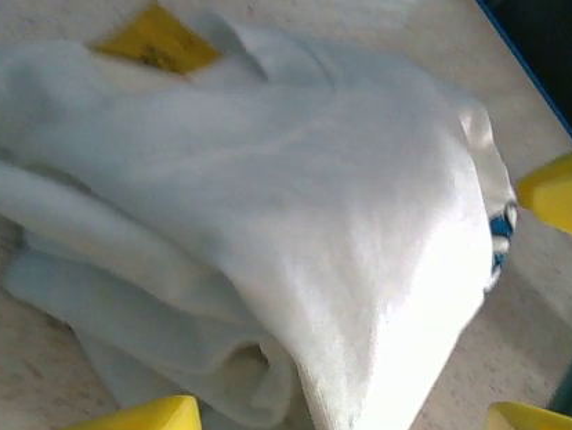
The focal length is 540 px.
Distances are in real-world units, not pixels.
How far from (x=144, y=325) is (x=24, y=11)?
0.171 meters

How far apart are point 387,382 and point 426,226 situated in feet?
0.179

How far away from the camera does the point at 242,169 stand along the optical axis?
0.498 ft

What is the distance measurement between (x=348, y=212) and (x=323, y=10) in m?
0.298

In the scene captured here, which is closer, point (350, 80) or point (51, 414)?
point (51, 414)

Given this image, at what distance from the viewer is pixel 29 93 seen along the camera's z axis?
0.169 metres

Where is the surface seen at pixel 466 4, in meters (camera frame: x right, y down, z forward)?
(0.207, -0.241, 0.605)

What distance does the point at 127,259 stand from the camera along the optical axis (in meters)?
0.145

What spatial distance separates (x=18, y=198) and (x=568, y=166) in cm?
24.3

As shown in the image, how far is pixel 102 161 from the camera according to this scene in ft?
0.481

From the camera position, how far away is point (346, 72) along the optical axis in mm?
218

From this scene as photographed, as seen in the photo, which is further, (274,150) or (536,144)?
(536,144)

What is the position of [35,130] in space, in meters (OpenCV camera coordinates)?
(-0.071, -0.024, 0.160)

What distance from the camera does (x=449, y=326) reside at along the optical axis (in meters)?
0.186

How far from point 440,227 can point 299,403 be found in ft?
0.252

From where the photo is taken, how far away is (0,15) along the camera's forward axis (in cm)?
24.8

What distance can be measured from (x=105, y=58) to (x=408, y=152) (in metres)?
0.107

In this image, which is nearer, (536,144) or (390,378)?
(390,378)

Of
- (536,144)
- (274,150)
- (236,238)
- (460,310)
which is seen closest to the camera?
(236,238)

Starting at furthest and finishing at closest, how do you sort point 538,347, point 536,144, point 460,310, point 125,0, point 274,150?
point 536,144 → point 538,347 → point 125,0 → point 460,310 → point 274,150

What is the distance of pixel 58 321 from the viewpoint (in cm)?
19.7

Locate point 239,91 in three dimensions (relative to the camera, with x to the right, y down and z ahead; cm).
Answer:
(-1.5, -4.0, 18.0)

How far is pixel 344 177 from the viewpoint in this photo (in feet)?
0.542
